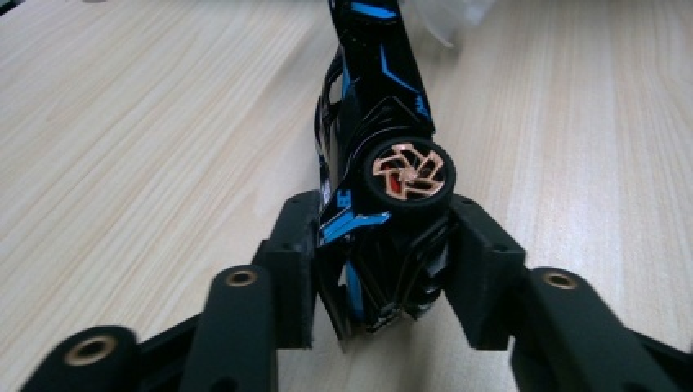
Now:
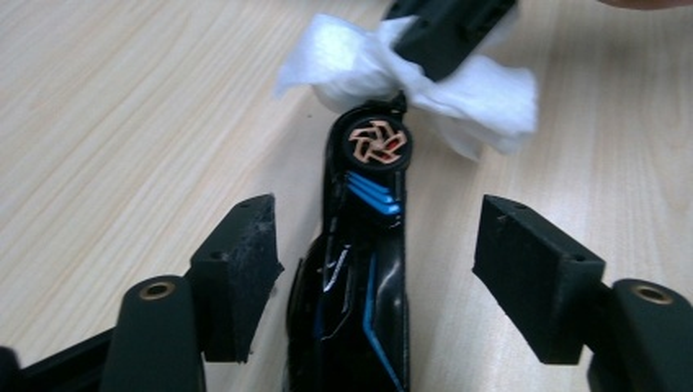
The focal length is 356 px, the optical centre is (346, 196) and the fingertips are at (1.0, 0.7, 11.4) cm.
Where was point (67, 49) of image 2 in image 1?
[85, 68]
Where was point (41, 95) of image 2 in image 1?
[58, 108]
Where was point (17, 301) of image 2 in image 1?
[20, 296]
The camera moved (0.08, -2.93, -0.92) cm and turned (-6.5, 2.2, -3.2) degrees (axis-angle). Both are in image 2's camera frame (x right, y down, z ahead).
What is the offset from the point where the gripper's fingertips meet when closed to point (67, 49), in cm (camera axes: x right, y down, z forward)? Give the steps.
Match in image 1: (85, 68)
Lens distortion: small
Without the rotation = (85, 68) rotated by (6.5, -2.2, 3.2) degrees = (58, -1)
Parallax in y = -1 - 49 = -50 px
Pixels from centre = -1 - 196 = -197 px
Depth = (focal length * move down - pixels from centre * move ahead) / parallax = (356 * (-2.93) - (-197) * (-0.92)) / (-50) = (-1043.08 - 181.24) / (-50) = -1224.32 / (-50) = 24.5 cm
Right of the camera: about -19.4 cm
Down from the camera: about -10.2 cm
From the fingertips = (right, down, depth) - fingertips = (-19.4, -10.2, 24.5) - (1.0, 0.7, 11.4) = (-20.4, -10.9, 13.1) cm
If I closed now, would that point be between the fingertips? no
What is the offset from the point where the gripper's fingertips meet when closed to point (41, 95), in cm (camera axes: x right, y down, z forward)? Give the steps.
Match in image 1: (58, 108)
Lens distortion: small
Without the rotation = (58, 108) rotated by (6.5, -2.2, 3.2) degrees = (30, 42)
Parallax in y = 42 - 95 = -53 px
Pixels from centre = 42 - 196 = -154 px
Depth = (focal length * move down - pixels from centre * move ahead) / parallax = (356 * (-2.93) - (-154) * (-0.92)) / (-53) = (-1043.08 - 141.68) / (-53) = -1184.76 / (-53) = 22.4 cm
Right of the camera: about -19.4 cm
Down from the camera: about -6.4 cm
From the fingertips = (right, down, depth) - fingertips = (-19.4, -6.4, 22.4) - (1.0, 0.7, 11.4) = (-20.4, -7.1, 11.0) cm
If I closed now, would that point be between the fingertips? no
